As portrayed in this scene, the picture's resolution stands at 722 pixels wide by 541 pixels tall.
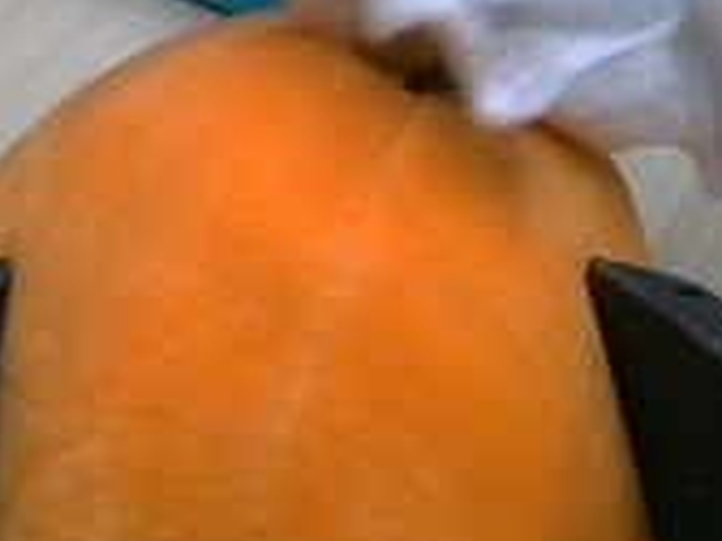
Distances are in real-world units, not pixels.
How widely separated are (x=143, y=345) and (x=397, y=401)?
0.068 feet

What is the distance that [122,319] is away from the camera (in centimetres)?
7.5

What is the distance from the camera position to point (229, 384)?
7.2 cm

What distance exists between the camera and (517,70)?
8.9 centimetres

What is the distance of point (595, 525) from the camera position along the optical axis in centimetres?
8.1

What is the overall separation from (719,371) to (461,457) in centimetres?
2.2

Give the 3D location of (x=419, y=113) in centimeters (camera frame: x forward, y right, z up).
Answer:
(8.8, 0.5, 1.5)

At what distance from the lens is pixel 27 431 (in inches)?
2.88

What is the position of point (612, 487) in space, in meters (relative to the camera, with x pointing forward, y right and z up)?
(0.084, 0.021, -0.019)

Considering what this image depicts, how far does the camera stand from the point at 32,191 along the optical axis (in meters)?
0.088

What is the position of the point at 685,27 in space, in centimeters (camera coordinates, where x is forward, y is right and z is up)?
(9.9, 3.2, 2.4)

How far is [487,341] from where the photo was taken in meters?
0.080

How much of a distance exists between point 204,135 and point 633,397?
0.148 feet

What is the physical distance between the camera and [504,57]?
0.289ft

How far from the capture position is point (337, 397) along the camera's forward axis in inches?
2.87

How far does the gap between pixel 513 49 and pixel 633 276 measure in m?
0.024

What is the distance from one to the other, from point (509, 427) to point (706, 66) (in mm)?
47
